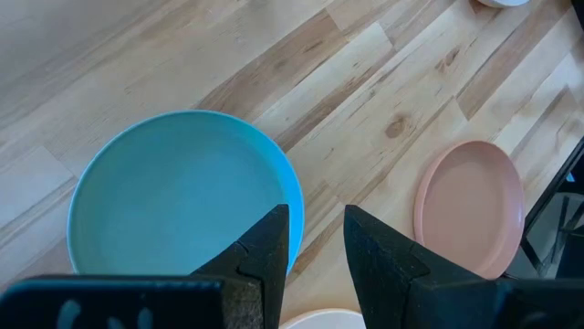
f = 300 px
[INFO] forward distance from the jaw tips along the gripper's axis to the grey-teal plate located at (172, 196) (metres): 0.134
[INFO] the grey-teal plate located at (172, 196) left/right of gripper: left
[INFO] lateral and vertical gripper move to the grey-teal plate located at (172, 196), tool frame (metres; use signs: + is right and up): -0.115, -0.056
